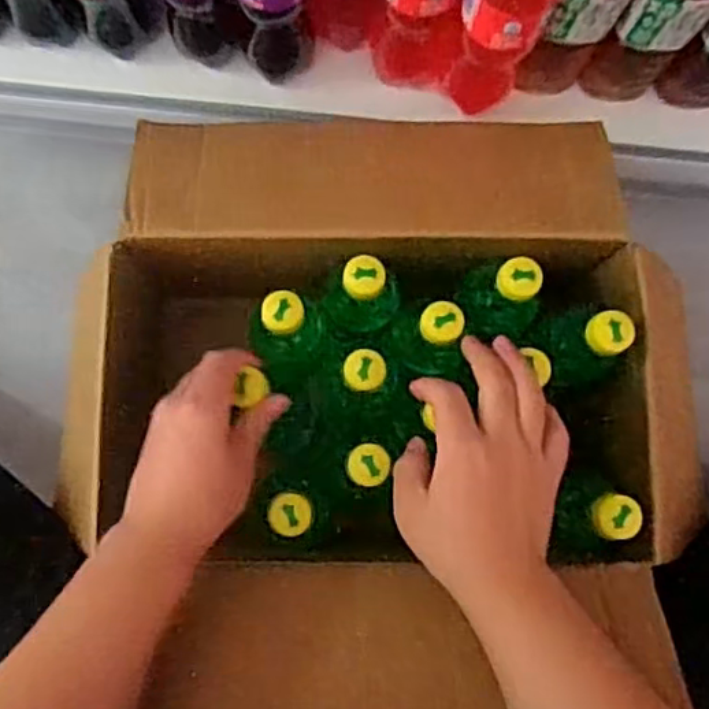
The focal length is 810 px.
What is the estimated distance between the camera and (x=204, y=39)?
0.672 metres

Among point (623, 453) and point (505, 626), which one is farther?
point (623, 453)

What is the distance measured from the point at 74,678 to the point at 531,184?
46.0cm

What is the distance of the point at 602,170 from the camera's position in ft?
2.025

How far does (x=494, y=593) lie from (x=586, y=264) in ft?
0.854

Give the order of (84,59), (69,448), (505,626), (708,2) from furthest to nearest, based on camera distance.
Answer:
1. (84,59)
2. (69,448)
3. (708,2)
4. (505,626)

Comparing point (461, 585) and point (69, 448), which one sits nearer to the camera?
point (461, 585)

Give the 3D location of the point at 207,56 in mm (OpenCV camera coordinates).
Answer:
(-128, -258, 690)

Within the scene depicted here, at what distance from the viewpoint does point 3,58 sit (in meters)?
0.706

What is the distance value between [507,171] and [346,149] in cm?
12.7

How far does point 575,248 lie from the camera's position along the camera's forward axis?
61.1 cm

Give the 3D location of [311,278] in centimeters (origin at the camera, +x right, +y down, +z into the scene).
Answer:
(-3.4, -6.0, 63.6)

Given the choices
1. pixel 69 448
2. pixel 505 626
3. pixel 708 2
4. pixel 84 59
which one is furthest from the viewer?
pixel 84 59

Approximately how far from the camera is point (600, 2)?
57.1 centimetres

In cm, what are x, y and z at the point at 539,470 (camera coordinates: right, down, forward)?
(11.5, 7.2, 52.0)

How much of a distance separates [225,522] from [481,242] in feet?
0.943

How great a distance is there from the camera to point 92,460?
57.0 cm

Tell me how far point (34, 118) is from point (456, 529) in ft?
1.867

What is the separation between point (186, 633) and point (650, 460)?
33.5 centimetres

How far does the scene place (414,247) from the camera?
0.637m

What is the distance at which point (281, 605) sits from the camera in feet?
1.714

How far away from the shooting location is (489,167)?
0.638 m

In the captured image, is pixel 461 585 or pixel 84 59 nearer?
pixel 461 585
